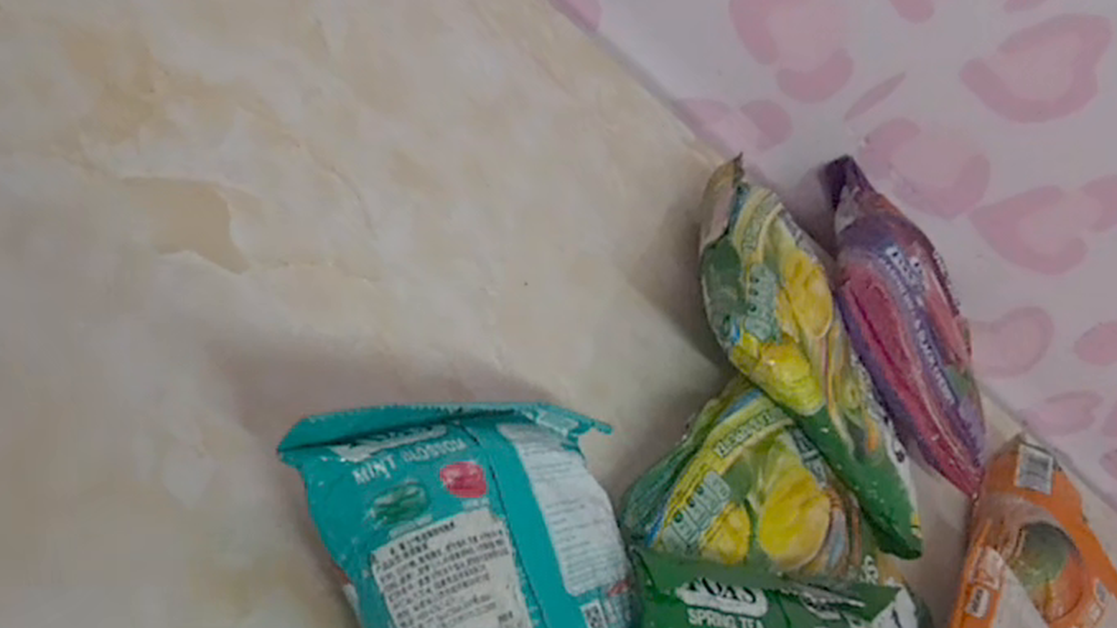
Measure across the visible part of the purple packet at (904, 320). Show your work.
Actual span ≈ 18.3 cm
Endpoints: (840, 157), (972, 495)
Span in pixels = √((972 - 840)² + (495 - 157)²) = 363 px
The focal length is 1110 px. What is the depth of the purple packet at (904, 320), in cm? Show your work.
Depth = focal length × actual span / span in pixels = 1110 × 18.3 / 363 = 56.0 cm
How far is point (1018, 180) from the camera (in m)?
0.595
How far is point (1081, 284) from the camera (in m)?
0.643
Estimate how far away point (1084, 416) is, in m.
0.724
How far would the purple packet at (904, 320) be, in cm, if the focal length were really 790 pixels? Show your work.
Depth = focal length × actual span / span in pixels = 790 × 18.3 / 363 = 39.8 cm
